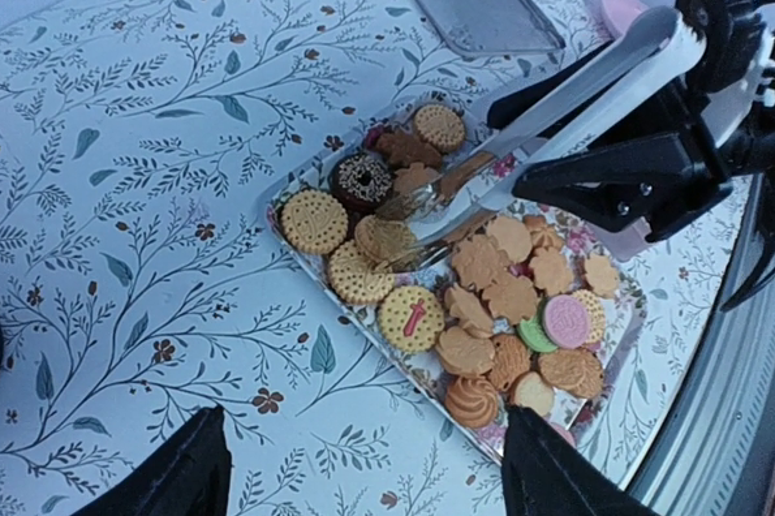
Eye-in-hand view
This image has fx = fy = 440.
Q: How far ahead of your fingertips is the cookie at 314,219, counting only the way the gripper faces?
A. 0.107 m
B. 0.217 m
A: B
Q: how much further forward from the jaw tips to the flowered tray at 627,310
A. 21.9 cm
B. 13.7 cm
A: A
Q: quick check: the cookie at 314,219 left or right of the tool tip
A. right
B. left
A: B
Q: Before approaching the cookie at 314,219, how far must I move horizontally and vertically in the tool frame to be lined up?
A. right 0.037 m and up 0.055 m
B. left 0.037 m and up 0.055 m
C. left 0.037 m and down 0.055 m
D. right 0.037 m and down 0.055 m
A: C
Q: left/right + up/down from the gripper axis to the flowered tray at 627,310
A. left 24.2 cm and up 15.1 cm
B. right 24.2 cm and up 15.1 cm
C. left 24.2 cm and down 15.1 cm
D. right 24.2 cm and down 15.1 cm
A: D
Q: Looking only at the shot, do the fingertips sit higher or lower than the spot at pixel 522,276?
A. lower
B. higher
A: A
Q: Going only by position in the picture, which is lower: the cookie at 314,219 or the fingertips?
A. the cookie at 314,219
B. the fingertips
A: B
